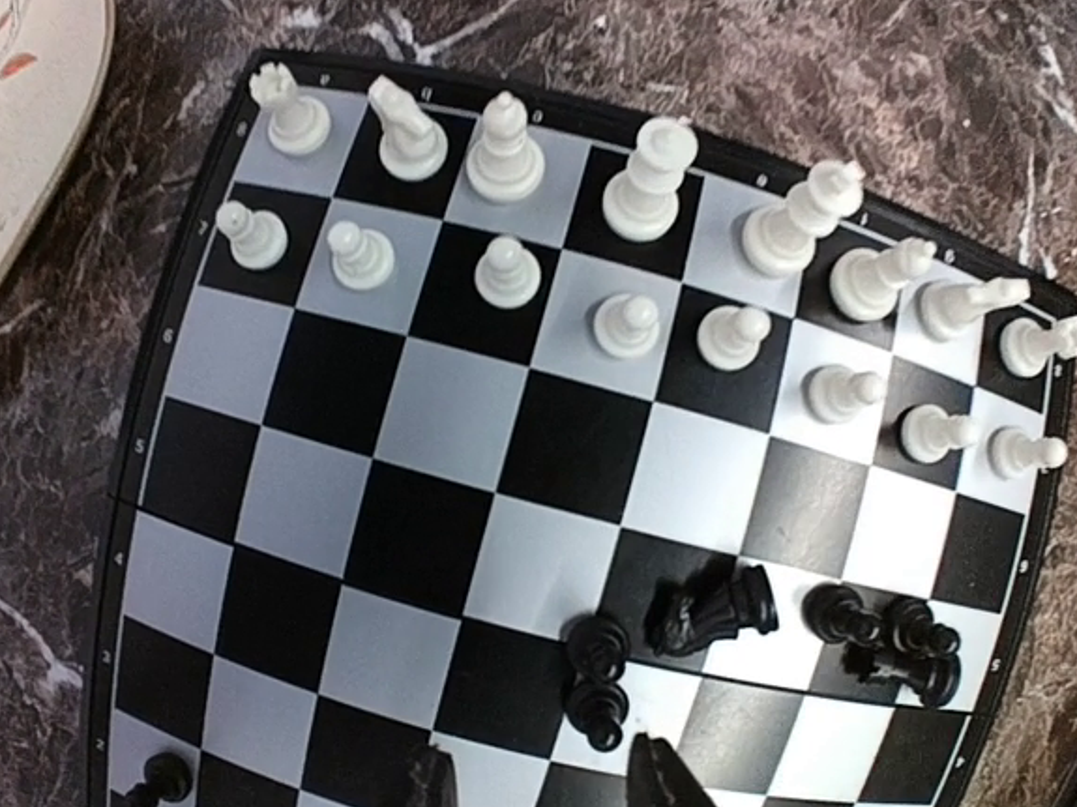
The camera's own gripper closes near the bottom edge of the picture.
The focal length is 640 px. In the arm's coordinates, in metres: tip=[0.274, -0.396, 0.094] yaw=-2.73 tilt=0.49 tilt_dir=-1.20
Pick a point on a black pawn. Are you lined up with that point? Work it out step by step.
Black pawn: pixel (594, 706)
Spot straight below the gripper: (536, 664)
Gap right in the image ≈ 0.014 m
Gap up in the image ≈ -0.008 m
Image right, in the arm's axes = (cos(yaw), sin(yaw)) = (cos(-2.73), sin(-2.73)) = (-0.916, -0.400)
Image up, in the arm's axes = (-sin(yaw), cos(yaw)) = (0.400, -0.916)
Move = gap right * image right + gap up * image up = 0.014 * (-0.916, -0.400) + (-0.008) * (0.400, -0.916) = (-0.016, 0.002) m
Target = tip + move = (0.274, -0.396) + (-0.016, 0.002) = (0.258, -0.394) m
Distance to move = sqrt((-0.016)^2 + 0.002^2) = 0.016 m
Lined up (within 0.02 m)? 0.016 < 0.02, so yes
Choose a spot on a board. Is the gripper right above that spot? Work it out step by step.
Board: pixel (379, 487)
Spot straight below the gripper: (536, 664)
Gap right in the image ≈ -0.038 m
Gap up in the image ≈ 0.045 m
Image right, in the arm's axes = (cos(yaw), sin(yaw)) = (cos(-2.73), sin(-2.73)) = (-0.916, -0.400)
Image up, in the arm's axes = (-sin(yaw), cos(yaw)) = (0.400, -0.916)
Move = gap right * image right + gap up * image up = -0.038 * (-0.916, -0.400) + 0.045 * (0.400, -0.916) = (0.053, -0.026) m
Target = tip + move = (0.274, -0.396) + (0.053, -0.026) = (0.327, -0.422) m
Distance to move = sqrt(0.053^2 + (-0.026)^2) = 0.059 m
Lined up (within 0.02 m)? 0.059 >= 0.02, so no
